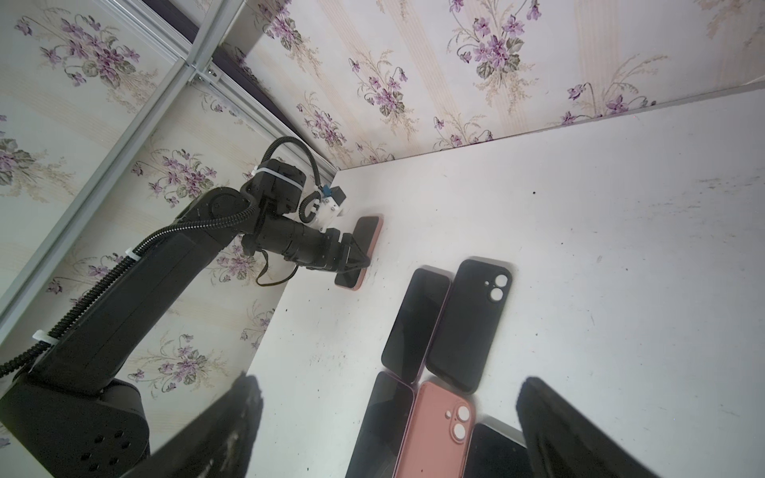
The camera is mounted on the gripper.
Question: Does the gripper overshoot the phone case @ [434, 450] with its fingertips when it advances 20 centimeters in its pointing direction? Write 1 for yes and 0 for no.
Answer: 1

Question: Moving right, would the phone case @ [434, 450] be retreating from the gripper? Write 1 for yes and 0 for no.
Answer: 1

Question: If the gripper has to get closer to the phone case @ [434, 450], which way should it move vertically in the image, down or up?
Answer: Down

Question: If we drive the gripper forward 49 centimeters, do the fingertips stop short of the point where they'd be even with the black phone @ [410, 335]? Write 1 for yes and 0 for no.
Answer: 0

